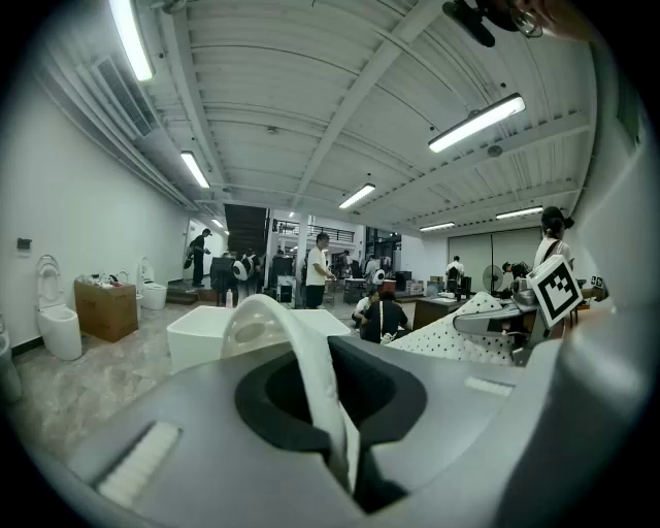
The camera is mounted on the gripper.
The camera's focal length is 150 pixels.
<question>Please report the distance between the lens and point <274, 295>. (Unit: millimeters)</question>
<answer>I'd estimate 3982 mm.</answer>
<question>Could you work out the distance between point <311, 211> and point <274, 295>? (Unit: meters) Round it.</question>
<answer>They're about 2.64 m apart.</answer>
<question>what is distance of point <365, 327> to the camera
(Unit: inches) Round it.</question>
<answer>Looks like 71 in.</answer>
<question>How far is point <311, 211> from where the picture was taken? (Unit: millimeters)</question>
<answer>Roughly 4537 mm.</answer>
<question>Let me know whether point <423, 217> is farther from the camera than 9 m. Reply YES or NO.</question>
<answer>NO</answer>
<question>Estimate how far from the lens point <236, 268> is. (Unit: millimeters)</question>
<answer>2735 mm or so.</answer>
